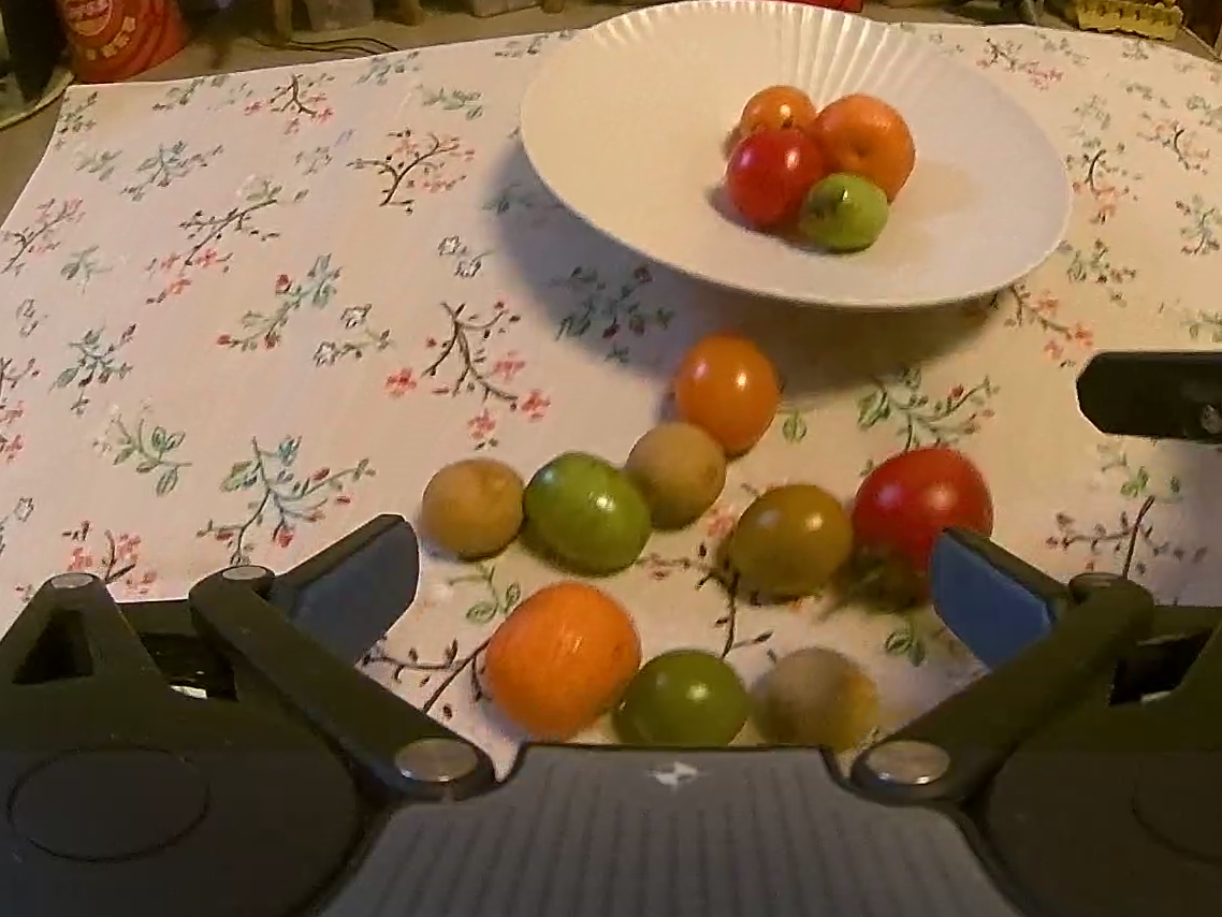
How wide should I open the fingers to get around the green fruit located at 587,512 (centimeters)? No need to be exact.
3 centimeters.
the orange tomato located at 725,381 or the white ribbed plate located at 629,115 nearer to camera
The orange tomato.
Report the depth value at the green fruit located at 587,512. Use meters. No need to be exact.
0.20 meters.
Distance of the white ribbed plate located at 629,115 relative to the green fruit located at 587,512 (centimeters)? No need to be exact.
18 centimeters.
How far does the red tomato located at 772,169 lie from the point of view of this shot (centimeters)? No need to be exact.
28 centimeters.
